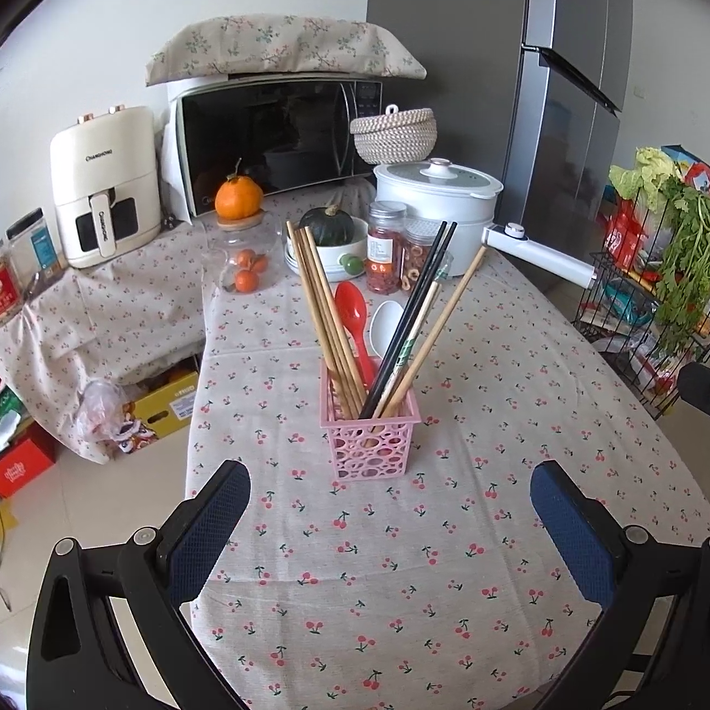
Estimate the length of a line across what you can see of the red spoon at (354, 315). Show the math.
Physical size ~ 8.9 cm
Endpoints: (344, 281), (374, 378)
Size in the image = sqrt((374 - 344)**2 + (378 - 281)**2) = 102 px
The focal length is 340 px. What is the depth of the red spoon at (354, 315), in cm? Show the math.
Distance from the camera = focal length * physical size / size in the image = 340 * 8.9 / 102 = 29.7 cm
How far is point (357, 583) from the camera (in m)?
0.244
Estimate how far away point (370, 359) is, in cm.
30.2
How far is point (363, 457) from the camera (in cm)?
29.1
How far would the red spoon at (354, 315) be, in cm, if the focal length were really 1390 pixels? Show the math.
Distance from the camera = focal length * physical size / size in the image = 1390 * 8.9 / 102 = 121.3 cm
